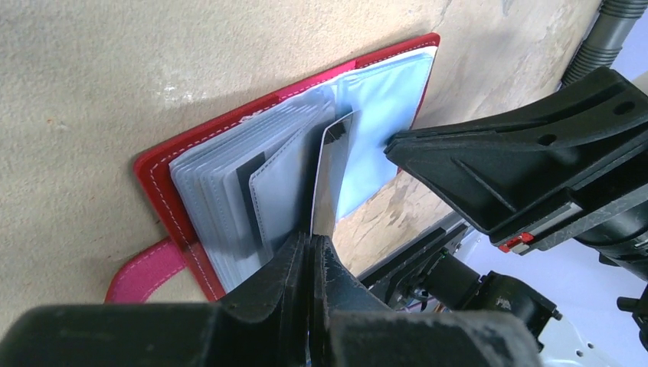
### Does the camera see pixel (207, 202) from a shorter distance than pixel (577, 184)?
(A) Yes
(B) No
A

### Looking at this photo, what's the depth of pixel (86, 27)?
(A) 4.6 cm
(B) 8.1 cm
B

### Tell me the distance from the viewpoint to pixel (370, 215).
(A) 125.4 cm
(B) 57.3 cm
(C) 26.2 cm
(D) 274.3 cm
C

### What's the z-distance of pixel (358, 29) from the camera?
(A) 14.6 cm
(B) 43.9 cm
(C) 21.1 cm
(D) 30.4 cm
A

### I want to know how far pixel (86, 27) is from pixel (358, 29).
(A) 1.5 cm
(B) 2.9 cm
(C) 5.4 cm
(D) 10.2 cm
D

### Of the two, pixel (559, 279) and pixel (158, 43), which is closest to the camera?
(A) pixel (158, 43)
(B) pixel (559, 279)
A

